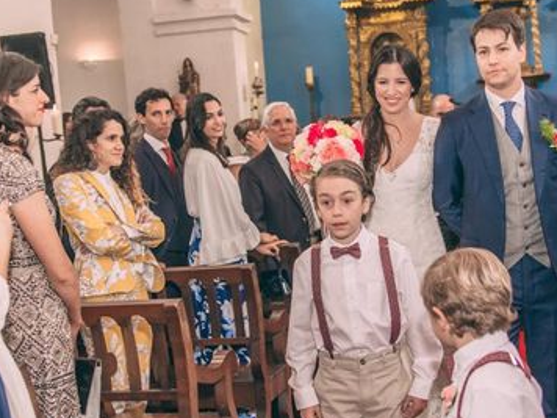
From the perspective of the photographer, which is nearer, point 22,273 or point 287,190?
point 22,273

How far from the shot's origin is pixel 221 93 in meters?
10.2

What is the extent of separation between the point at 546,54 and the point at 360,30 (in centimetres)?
272

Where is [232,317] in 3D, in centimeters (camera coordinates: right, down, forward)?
(-24, 57, 478)

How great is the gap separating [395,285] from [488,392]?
2.96 feet

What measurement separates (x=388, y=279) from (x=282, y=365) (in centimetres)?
174

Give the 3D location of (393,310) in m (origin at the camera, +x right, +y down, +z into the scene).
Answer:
(0.37, 0.33, 2.91)

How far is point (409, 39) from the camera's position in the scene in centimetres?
1311

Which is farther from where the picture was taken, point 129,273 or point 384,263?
point 129,273

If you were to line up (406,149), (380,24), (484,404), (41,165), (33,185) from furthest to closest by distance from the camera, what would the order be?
(380,24), (41,165), (406,149), (33,185), (484,404)

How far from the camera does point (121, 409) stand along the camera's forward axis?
13.3 feet

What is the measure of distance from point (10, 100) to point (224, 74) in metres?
7.25

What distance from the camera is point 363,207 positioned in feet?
9.88

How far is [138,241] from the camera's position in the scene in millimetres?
3933

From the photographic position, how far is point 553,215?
3207 millimetres

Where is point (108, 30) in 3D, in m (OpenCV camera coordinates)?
(-2.65, -2.79, 14.22)

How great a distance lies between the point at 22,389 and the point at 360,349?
1.10m

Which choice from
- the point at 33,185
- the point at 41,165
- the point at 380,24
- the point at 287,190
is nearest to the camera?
the point at 33,185

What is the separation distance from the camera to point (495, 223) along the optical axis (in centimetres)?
322

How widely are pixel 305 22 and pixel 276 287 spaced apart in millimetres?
9217

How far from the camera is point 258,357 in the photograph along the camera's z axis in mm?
4189

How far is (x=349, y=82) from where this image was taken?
534 inches

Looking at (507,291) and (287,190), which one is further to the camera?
(287,190)
